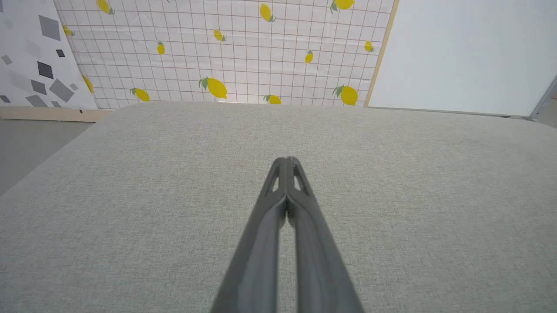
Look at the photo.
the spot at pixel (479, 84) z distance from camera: 40.4 in
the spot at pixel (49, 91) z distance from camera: 33.9 in
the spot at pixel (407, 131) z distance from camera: 14.0 in
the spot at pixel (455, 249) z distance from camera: 7.4 in
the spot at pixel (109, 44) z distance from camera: 30.2 in
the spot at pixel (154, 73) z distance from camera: 32.8 in
